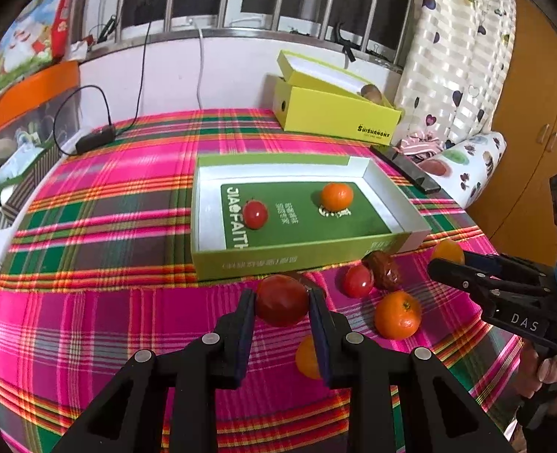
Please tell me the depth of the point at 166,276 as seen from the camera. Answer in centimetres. From the lens, the point at 166,276 is about 17.4 cm away.
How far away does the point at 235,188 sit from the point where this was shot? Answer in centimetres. The camera sees the point at 235,188 at a depth of 26.9 cm.
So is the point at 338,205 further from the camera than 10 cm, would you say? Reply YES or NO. YES
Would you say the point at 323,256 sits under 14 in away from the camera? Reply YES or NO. YES
